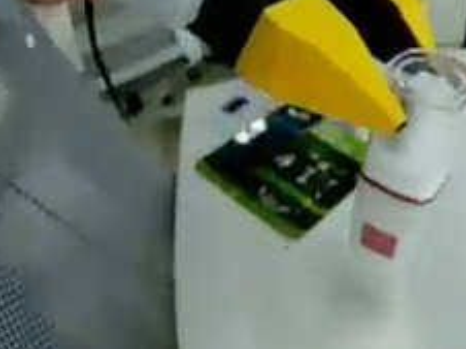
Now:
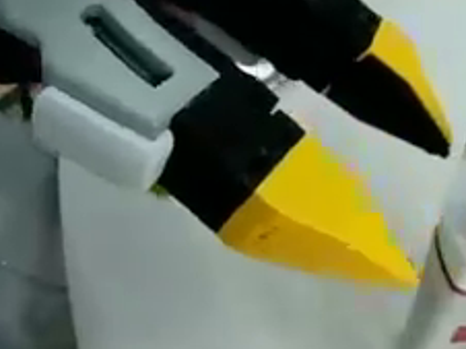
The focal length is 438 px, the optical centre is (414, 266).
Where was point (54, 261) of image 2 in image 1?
[166, 274]
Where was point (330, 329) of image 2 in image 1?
out of view
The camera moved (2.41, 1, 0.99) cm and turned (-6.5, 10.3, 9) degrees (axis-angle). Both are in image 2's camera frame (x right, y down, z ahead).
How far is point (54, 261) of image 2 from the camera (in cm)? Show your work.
In image 1: (166, 274)
Lens distortion: too large to triangulate
Depth by eye: about 19.3 cm
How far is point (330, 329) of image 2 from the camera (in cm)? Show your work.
In image 1: out of view, so can't triangulate
Depth by eye: about 19.9 cm
